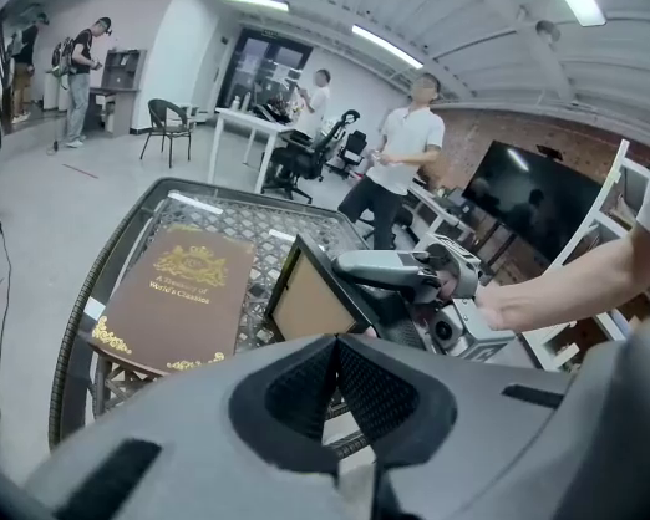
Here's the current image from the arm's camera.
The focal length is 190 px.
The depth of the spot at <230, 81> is 3154 mm.
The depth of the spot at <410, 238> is 3007 mm.
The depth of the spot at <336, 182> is 3743 mm.
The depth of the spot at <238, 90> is 1223 mm.
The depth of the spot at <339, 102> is 3606 mm.
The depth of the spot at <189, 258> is 232 mm.
